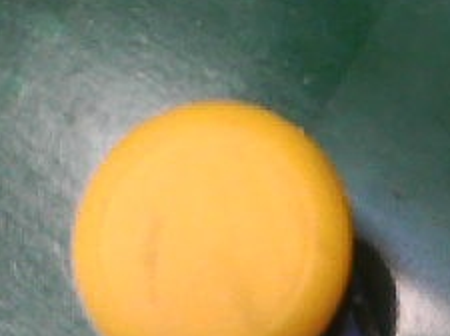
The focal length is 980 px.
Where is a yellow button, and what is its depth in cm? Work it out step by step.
Pixel: (213, 231)
Edge pixels: (73, 245), (351, 245)
Size in the image = 351 − 73 = 278 px
Real size ≈ 4.1 cm
Depth = focal length × real size ÷ size in the image = 980 × 4.1 ÷ 278 = 14.5 cm
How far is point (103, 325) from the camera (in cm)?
14.3
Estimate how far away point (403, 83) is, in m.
0.202
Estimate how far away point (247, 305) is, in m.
0.136
